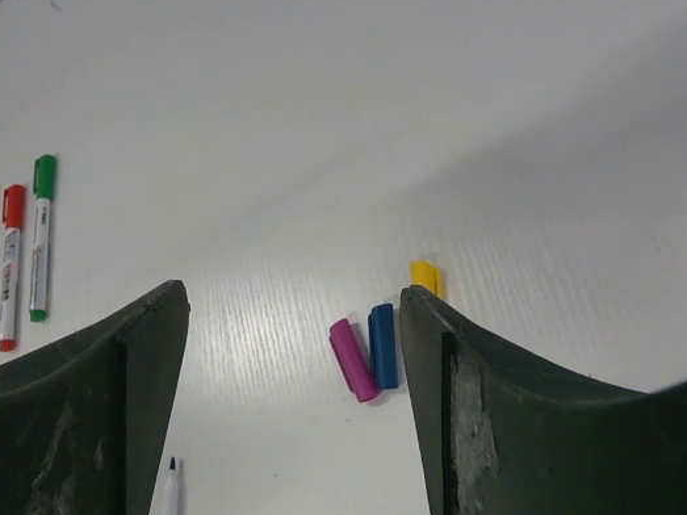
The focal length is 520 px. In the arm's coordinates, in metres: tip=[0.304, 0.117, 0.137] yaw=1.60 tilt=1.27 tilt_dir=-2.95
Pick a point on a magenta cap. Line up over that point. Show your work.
Magenta cap: at (343, 340)
Spot straight below the gripper: (424, 346)
Gap right in the picture ≈ -0.040 m
Gap up in the picture ≈ 0.004 m
Picture right, in the arm's axes = (cos(yaw), sin(yaw)) = (cos(1.60), sin(1.60)) = (-0.029, 1.000)
Picture up, in the arm's axes = (-sin(yaw), cos(yaw)) = (-1.000, -0.029)
Move = gap right × picture right + gap up × picture up = -0.040 × (-0.029, 1.000) + 0.004 × (-1.000, -0.029) = (-0.003, -0.040) m
New position = tip + move = (0.304, 0.117) + (-0.003, -0.040) = (0.301, 0.077) m
Distance to move = √((-0.003)² + (-0.040)²) = 0.040 m
Lined up before the move (within 0.02 m)? 0.040 ≥ 0.02, so no
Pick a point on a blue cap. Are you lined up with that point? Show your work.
Blue cap: at (380, 321)
Spot straight below the gripper: (424, 346)
Gap right in the picture ≈ -0.020 m
Gap up in the picture ≈ 0.014 m
Picture right, in the arm's axes = (cos(yaw), sin(yaw)) = (cos(1.60), sin(1.60)) = (-0.029, 1.000)
Picture up, in the arm's axes = (-sin(yaw), cos(yaw)) = (-1.000, -0.029)
Move = gap right × picture right + gap up × picture up = -0.020 × (-0.029, 1.000) + 0.014 × (-1.000, -0.029) = (-0.013, -0.020) m
New position = tip + move = (0.304, 0.117) + (-0.013, -0.020) = (0.291, 0.097) m
Distance to move = √((-0.013)² + (-0.020)²) = 0.024 m
Lined up (within 0.02 m)? 0.024 ≥ 0.02, so no
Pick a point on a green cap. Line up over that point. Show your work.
Green cap: at (45, 164)
Spot straight below the gripper: (424, 346)
Gap right in the picture ≈ -0.298 m
Gap up in the picture ≈ 0.161 m
Picture right, in the arm's axes = (cos(yaw), sin(yaw)) = (cos(1.60), sin(1.60)) = (-0.029, 1.000)
Picture up, in the arm's axes = (-sin(yaw), cos(yaw)) = (-1.000, -0.029)
Move = gap right × picture right + gap up × picture up = -0.298 × (-0.029, 1.000) + 0.161 × (-1.000, -0.029) = (-0.152, -0.303) m
New position = tip + move = (0.304, 0.117) + (-0.152, -0.303) = (0.152, -0.186) m
Distance to move = √((-0.152)² + (-0.303)²) = 0.339 m
Lined up before the move (within 0.02 m)? 0.339 ≥ 0.02, so no
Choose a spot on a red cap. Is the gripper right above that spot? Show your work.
Red cap: at (16, 193)
Spot straight below the gripper: (424, 346)
Gap right in the picture ≈ -0.331 m
Gap up in the picture ≈ 0.142 m
Picture right, in the arm's axes = (cos(yaw), sin(yaw)) = (cos(1.60), sin(1.60)) = (-0.029, 1.000)
Picture up, in the arm's axes = (-sin(yaw), cos(yaw)) = (-1.000, -0.029)
Move = gap right × picture right + gap up × picture up = -0.331 × (-0.029, 1.000) + 0.142 × (-1.000, -0.029) = (-0.132, -0.335) m
New position = tip + move = (0.304, 0.117) + (-0.132, -0.335) = (0.172, -0.218) m
Distance to move = √((-0.132)² + (-0.335)²) = 0.360 m
Lined up (within 0.02 m)? 0.360 ≥ 0.02, so no
